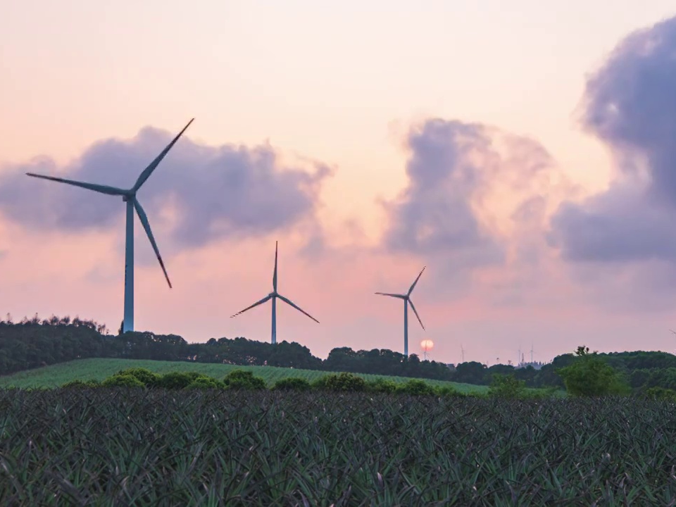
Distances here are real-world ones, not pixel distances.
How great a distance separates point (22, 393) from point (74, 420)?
274 inches

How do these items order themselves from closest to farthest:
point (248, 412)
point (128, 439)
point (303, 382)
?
point (128, 439)
point (248, 412)
point (303, 382)

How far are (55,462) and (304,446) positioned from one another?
345cm

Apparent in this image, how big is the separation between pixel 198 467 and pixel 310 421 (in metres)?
3.99

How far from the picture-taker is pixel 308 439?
35.5 feet

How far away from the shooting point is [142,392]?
2003 cm

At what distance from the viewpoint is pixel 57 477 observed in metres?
7.05

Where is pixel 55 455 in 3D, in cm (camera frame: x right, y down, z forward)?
(-366, 262, 947)

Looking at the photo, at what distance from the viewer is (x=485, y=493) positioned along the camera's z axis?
7688 millimetres

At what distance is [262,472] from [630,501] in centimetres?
412

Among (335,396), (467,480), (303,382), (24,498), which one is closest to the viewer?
(24,498)

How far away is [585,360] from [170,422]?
49.1 metres

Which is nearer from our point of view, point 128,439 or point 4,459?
point 4,459

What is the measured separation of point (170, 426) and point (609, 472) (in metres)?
6.82

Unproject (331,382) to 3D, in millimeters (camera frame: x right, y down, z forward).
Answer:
(-411, 7808, 44470)

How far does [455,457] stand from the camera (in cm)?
1010

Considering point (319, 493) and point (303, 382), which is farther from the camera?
point (303, 382)

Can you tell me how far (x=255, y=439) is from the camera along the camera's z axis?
11.1 meters

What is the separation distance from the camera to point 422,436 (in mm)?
12084

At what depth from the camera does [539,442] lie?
1168cm

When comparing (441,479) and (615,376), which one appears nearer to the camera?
(441,479)

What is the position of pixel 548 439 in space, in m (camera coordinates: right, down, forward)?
(3.55, 3.16, 12.57)

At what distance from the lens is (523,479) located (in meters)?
9.11
